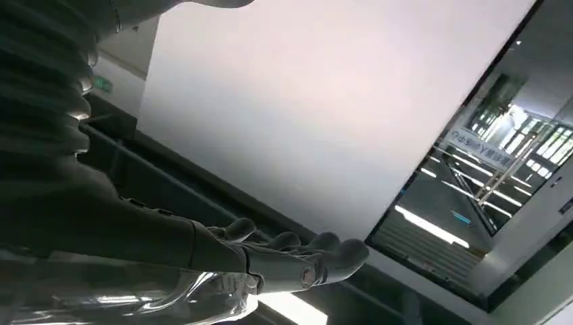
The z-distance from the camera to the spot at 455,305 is 2.86 m.
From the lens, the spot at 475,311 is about 2.82 m away.
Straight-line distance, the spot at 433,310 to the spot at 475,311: 0.37 m.
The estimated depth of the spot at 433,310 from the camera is 2.94 m.
